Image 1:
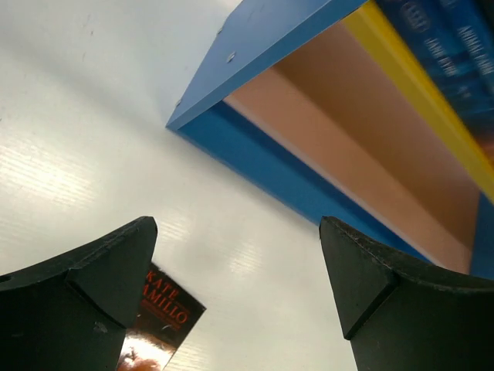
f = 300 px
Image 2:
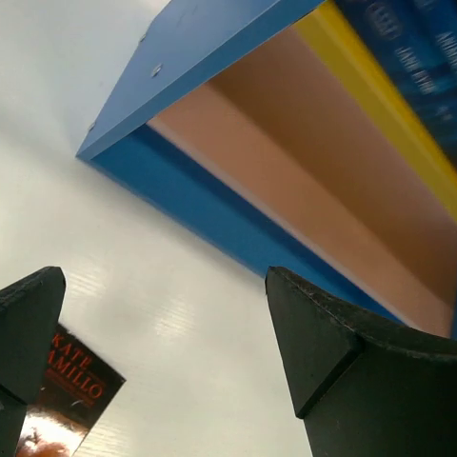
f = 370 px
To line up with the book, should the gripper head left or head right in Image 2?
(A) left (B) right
(B)
